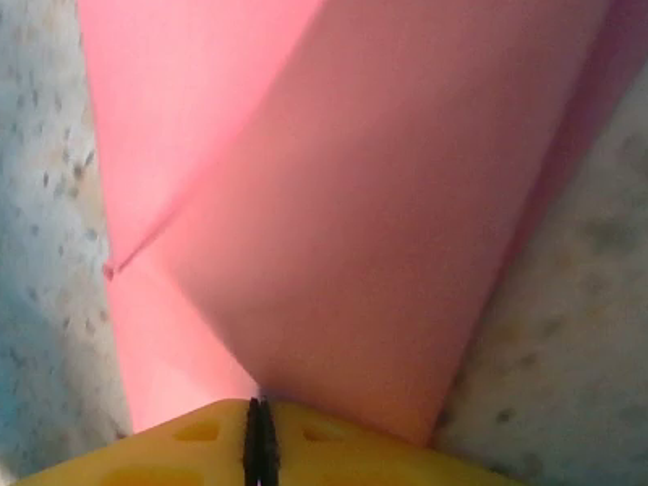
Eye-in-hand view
distance from camera to the point at (x=384, y=211) (cm)? Roughly is fine. Say it as you would aloud.
Seven centimetres
Tell me if the point at (x=191, y=157) is nearer to the camera than 4 centimetres. Write 1 for yes and 0 for no.
0
Work out how far the point at (x=166, y=89) is from the camera's viewpoint. Use cm. Roughly is fine. Say it as you would aloud.
Eight centimetres
Give the depth of the point at (x=102, y=78) relative to the camera. Use cm. Roughly is fine. Say it as you would aloud.
Nine centimetres
Give me the depth of the point at (x=353, y=221). Use cm. Roughly is fine. Say it as you would aloud.
Seven centimetres
Determine the distance from the point at (x=384, y=211) to the point at (x=164, y=140). Use cm. Roughly is fine. Say it as you would aloud.
Four centimetres
How far is the point at (x=164, y=140) from where the picture was taken (cm)? Roughly is fine. Say it as you would aloud.
Nine centimetres
